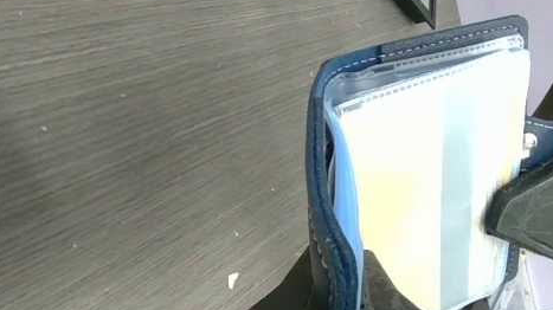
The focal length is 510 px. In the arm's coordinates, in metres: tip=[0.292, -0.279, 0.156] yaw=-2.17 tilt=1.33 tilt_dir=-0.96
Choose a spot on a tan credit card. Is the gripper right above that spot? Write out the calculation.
Tan credit card: pixel (400, 208)
Where the gripper would land: (78, 280)
Offset right in the image ≈ 0.009 m
Offset up in the image ≈ 0.013 m
Image right, in the arm's axes = (cos(yaw), sin(yaw)) = (cos(-2.17), sin(-2.17)) = (-0.564, -0.826)
Image up, in the arm's axes = (-sin(yaw), cos(yaw)) = (0.826, -0.564)
Move = offset right × image right + offset up × image up = 0.009 × (-0.564, -0.826) + 0.013 × (0.826, -0.564) = (0.006, -0.015) m
New position = tip + move = (0.292, -0.279) + (0.006, -0.015) = (0.298, -0.294) m
Distance to move = √(0.006² + (-0.015)²) = 0.016 m
Lined up (within 0.02 m)? 0.016 < 0.02, so yes
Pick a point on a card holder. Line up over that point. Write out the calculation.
Card holder: pixel (430, 179)
Where the gripper would land: (78, 280)
Offset right in the image ≈ 0.014 m
Offset up in the image ≈ 0.022 m
Image right, in the arm's axes = (cos(yaw), sin(yaw)) = (cos(-2.17), sin(-2.17)) = (-0.564, -0.826)
Image up, in the arm's axes = (-sin(yaw), cos(yaw)) = (0.826, -0.564)
Move = offset right × image right + offset up × image up = 0.014 × (-0.564, -0.826) + 0.022 × (0.826, -0.564) = (0.010, -0.024) m
New position = tip + move = (0.292, -0.279) + (0.010, -0.024) = (0.302, -0.303) m
Distance to move = √(0.010² + (-0.024)²) = 0.026 m
Lined up already (within 0.02 m)? 0.026 ≥ 0.02, so no
